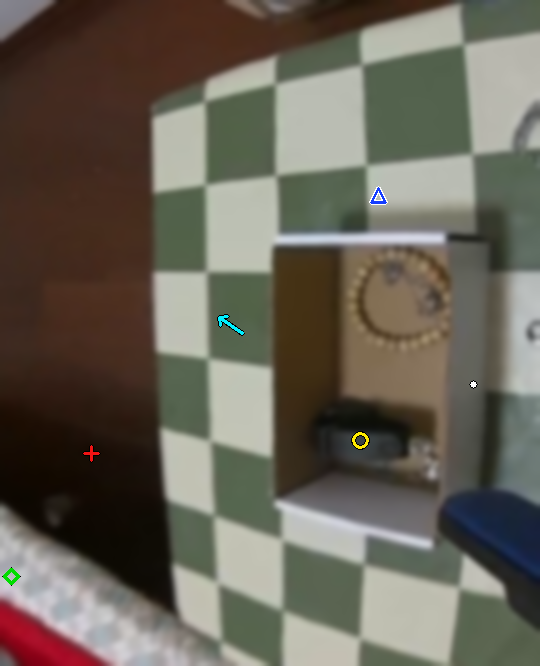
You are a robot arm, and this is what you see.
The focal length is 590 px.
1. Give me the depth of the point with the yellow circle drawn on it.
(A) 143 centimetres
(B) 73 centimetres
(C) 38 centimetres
(C) 38 centimetres
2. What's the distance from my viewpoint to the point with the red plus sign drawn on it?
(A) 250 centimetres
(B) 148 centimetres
(B) 148 centimetres
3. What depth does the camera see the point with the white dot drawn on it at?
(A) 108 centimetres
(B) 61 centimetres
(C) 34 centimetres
(C) 34 centimetres
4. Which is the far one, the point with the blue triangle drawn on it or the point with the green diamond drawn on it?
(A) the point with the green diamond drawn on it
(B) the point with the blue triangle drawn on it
(A) the point with the green diamond drawn on it
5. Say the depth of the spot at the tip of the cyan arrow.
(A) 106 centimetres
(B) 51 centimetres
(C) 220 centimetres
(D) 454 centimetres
(B) 51 centimetres
